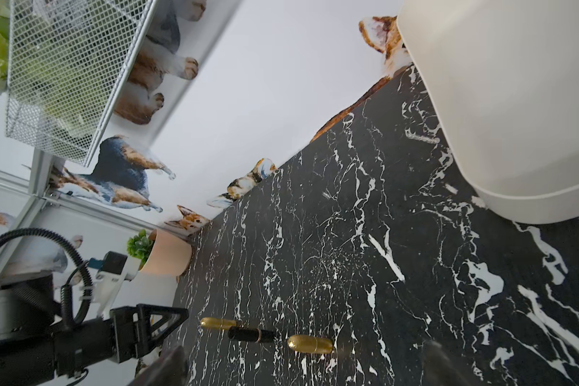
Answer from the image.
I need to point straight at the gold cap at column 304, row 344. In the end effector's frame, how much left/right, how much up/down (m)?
0.005 to the left / 0.182 down
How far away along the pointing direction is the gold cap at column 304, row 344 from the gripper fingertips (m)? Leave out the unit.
0.145
